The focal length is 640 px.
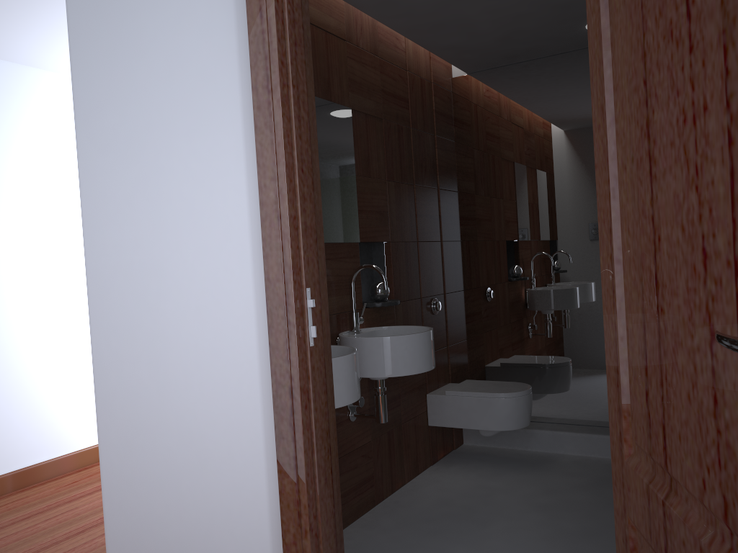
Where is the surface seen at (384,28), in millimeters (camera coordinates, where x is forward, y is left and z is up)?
(3355, -81, 1303)

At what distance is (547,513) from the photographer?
2867mm

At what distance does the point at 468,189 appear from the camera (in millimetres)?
4062

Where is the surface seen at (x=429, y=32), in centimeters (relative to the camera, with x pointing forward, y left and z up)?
(325, -31, 124)

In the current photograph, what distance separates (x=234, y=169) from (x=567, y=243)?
2640 mm

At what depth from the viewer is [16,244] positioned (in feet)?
12.2

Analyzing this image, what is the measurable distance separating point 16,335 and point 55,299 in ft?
1.05

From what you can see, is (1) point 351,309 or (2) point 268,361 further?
(1) point 351,309

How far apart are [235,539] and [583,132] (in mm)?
2988

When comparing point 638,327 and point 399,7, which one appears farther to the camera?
point 399,7

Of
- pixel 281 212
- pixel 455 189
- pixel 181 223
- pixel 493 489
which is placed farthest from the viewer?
pixel 455 189

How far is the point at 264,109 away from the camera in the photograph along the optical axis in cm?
147

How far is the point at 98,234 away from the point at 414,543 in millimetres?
1750

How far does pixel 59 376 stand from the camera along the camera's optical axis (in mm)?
3909

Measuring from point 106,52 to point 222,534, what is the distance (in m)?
1.38

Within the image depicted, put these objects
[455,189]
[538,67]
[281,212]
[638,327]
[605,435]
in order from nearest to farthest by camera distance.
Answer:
[638,327] → [281,212] → [605,435] → [538,67] → [455,189]

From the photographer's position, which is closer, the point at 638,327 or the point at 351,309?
the point at 638,327

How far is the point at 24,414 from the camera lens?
3713 mm

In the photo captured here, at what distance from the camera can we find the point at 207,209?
165cm

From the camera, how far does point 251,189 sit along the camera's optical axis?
62.0 inches

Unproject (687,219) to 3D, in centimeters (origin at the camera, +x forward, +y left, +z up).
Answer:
(74, -37, 7)

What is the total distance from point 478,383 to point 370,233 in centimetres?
117

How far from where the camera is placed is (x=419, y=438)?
11.5 ft
